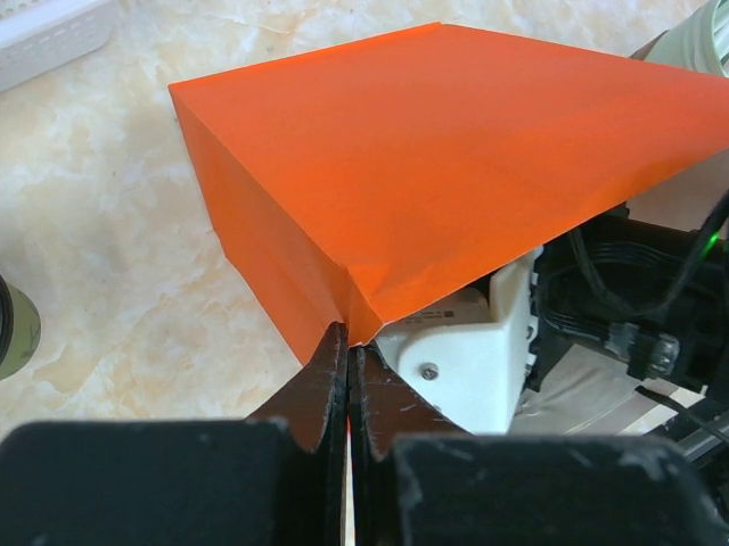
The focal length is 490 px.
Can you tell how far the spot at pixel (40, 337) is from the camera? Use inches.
about 12.3 in
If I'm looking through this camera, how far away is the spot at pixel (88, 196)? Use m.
about 0.350 m
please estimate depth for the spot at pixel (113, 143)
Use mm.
about 361 mm
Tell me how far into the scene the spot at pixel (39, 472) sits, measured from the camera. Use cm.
about 3.0 cm
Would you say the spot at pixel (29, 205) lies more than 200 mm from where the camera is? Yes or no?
yes
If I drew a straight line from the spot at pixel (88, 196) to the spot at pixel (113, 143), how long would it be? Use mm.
about 44 mm
